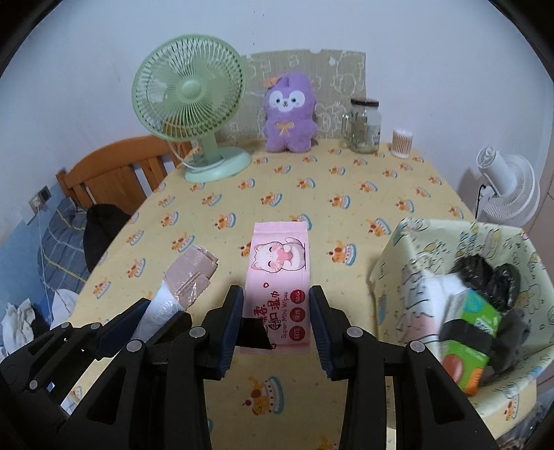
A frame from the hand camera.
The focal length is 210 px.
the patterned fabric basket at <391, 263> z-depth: 16 cm
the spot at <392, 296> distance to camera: 15 cm
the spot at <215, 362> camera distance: 7 cm
